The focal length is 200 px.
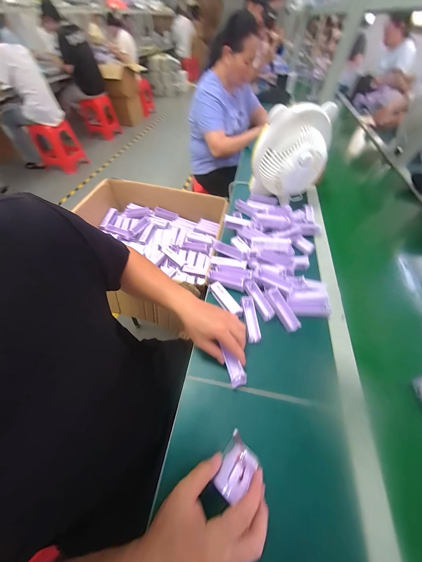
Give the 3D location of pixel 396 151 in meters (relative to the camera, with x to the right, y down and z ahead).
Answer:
(0.999, -0.700, 1.057)

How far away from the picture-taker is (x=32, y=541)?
0.246 m

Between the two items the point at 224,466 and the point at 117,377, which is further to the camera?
the point at 117,377

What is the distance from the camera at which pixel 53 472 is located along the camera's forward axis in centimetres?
32.4

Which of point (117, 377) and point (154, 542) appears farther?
point (117, 377)

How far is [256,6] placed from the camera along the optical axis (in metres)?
1.596

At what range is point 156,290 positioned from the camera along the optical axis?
1.347 feet

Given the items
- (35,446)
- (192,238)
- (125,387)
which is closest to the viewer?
(35,446)

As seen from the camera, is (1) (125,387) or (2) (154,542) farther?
(1) (125,387)

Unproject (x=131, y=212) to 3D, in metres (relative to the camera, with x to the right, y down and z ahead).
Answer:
(-0.338, -0.295, 0.838)

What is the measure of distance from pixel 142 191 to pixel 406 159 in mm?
1340

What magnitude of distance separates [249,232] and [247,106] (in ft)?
3.555

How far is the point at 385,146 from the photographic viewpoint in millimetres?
1128

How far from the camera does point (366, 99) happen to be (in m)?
1.523

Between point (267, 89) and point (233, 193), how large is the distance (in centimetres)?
170.2

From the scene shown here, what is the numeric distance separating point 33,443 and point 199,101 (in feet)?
4.587

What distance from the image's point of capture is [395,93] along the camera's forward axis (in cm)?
155.6

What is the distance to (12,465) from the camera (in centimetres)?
31.5

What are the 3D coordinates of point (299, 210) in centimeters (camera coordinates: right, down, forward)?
(31.2, -24.7, 68.8)

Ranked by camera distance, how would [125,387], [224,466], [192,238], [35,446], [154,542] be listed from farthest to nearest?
[192,238], [125,387], [35,446], [224,466], [154,542]

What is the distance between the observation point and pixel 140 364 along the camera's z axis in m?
0.564

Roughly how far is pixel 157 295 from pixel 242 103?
1327 mm

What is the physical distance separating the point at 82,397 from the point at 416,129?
1728mm
